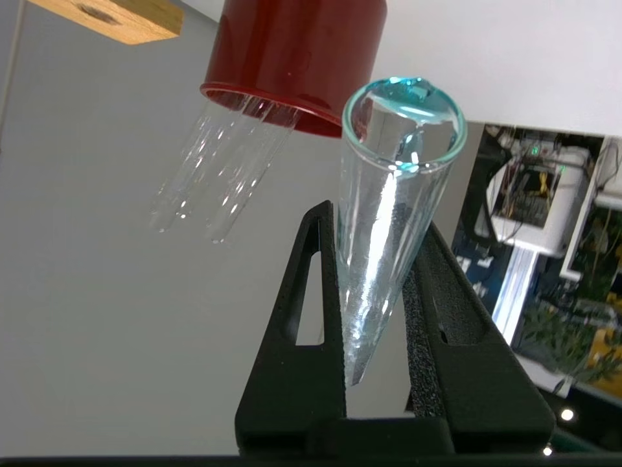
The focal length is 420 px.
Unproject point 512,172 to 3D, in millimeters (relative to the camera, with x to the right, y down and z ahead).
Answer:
(1289, -392, 2603)

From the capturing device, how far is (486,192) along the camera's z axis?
2.744m

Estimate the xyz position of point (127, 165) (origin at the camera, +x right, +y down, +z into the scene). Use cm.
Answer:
(-15.9, -6.0, 37.0)

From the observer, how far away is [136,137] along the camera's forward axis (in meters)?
0.369

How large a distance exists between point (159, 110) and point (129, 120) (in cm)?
2.9

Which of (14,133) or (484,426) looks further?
(14,133)

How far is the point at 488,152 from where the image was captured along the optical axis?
8.366ft

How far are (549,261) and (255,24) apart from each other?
2967 millimetres

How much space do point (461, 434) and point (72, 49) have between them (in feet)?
1.202

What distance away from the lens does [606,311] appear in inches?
99.80

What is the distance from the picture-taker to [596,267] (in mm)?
2521

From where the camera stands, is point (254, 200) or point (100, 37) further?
point (254, 200)

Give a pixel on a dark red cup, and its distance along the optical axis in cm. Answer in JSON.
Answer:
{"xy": [297, 59], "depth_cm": 17.9}

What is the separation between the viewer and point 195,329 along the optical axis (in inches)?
18.28

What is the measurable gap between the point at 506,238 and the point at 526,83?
261.5 centimetres

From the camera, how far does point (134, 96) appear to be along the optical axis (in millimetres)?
360

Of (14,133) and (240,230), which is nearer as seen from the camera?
(14,133)

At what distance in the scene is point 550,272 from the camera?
2.671 metres
